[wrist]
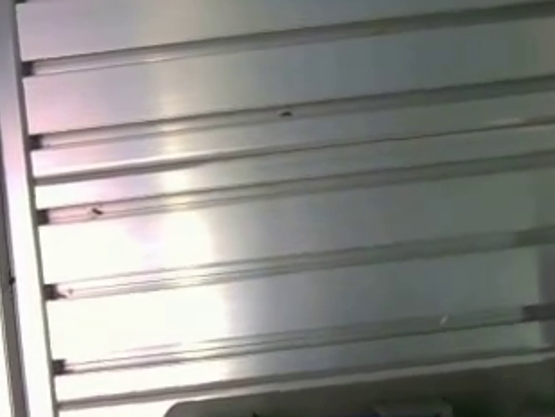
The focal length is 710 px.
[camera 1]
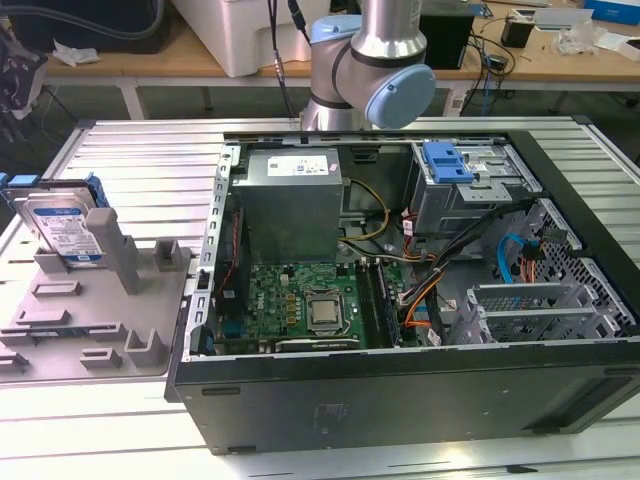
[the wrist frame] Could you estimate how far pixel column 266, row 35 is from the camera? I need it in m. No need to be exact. 0.39 m
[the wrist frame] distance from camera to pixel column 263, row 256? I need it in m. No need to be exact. 0.38 m
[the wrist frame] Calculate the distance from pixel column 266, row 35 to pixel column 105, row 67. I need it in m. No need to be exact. 0.09 m
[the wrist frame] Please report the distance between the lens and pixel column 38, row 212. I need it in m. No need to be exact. 0.38 m
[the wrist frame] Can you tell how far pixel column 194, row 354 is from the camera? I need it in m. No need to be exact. 0.37 m
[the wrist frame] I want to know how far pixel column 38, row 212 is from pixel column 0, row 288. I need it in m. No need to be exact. 0.04 m
